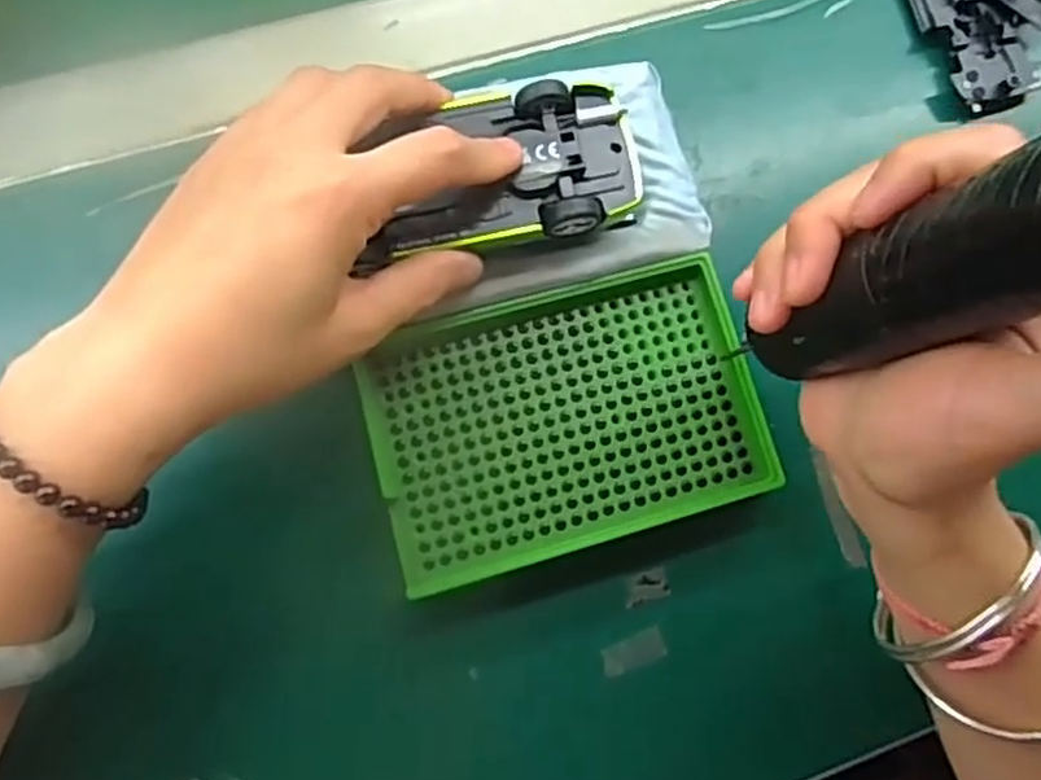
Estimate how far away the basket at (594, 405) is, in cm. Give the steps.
Edge pixels: (376, 476), (745, 362)
Real size: about 14.3 cm
Size in the image = sqrt((745 - 376)^2 + (476 - 362)^2) = 386 px
Focal length: about 850 px
Distance from the camera = focal length * real size / size in the image = 850 * 14.3 / 386 = 31.5 cm
